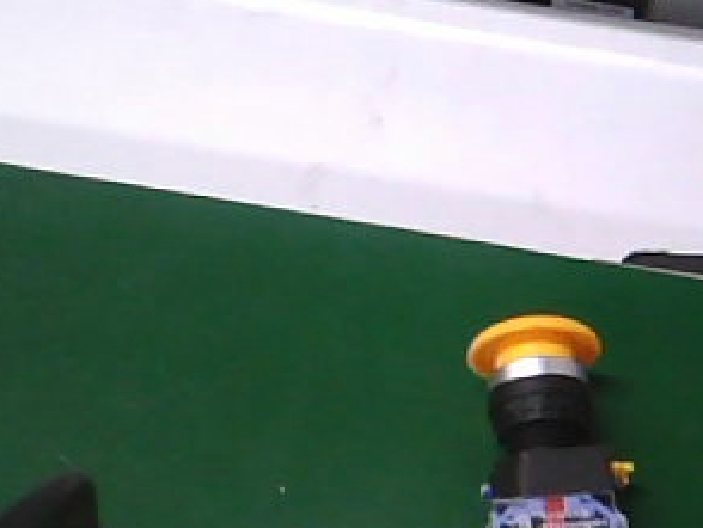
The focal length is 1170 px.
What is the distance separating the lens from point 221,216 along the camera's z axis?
0.39m

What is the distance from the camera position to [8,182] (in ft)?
1.31

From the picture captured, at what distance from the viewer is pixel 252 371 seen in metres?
0.36

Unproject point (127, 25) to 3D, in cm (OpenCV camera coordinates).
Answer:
(-9.8, -10.6, 53.8)

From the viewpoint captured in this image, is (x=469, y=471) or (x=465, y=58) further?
(x=465, y=58)

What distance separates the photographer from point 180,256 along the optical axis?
1.250 feet

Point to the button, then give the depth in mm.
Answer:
[546,464], 304 mm

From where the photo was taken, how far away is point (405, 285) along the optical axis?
0.37 meters

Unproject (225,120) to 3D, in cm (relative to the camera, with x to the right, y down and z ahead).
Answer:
(-5.2, -6.1, 50.4)

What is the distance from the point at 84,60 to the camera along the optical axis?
527 mm

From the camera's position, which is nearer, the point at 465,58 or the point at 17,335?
the point at 17,335

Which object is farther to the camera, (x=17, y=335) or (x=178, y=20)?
(x=178, y=20)

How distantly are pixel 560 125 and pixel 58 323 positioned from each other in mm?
228

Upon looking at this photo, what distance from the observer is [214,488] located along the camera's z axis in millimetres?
337

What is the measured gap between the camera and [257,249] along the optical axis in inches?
14.97

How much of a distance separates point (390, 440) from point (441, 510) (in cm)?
2.5

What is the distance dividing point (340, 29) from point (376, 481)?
0.26m

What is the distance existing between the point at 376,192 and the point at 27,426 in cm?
17.8
